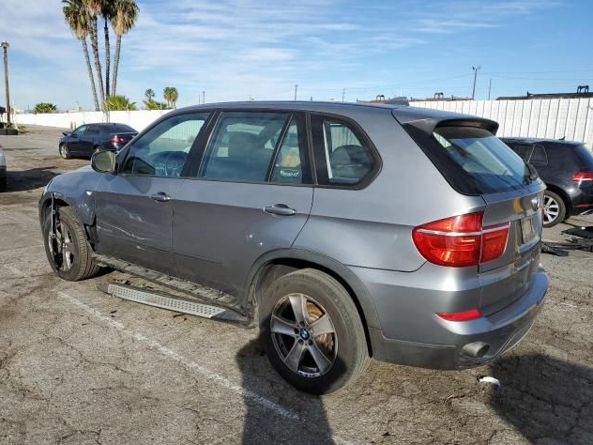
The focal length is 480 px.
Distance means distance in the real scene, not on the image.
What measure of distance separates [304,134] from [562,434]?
2316 mm

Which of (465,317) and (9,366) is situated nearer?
(465,317)

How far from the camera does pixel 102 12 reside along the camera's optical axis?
36.1 metres

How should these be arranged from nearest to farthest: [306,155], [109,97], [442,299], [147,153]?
[442,299], [306,155], [147,153], [109,97]

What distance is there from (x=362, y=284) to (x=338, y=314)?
0.25 meters

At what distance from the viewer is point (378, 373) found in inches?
132

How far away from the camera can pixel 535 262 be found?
3.10 metres

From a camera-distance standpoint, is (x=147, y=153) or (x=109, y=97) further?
(x=109, y=97)

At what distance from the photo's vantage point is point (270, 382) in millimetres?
3182

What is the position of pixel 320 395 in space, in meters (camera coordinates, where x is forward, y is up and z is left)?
(3.01, -1.10, -0.15)

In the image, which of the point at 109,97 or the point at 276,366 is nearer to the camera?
the point at 276,366

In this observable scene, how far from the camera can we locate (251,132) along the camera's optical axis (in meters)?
3.39

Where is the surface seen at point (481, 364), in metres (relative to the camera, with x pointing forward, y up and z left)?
(2.64, -0.79, -1.03)

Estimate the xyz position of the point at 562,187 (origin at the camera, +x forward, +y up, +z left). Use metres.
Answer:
(8.25, 0.61, -4.62)

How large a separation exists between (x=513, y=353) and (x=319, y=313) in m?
1.73

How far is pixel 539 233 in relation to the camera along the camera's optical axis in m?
3.17

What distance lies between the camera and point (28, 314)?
4184 millimetres

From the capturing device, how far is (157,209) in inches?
147

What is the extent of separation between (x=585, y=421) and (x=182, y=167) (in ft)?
10.3

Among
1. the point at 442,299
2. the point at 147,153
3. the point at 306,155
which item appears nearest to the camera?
the point at 442,299

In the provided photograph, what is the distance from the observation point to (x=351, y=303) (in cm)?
273

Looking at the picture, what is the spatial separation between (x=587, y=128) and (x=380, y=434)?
14.0 m

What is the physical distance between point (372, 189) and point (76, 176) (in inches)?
130
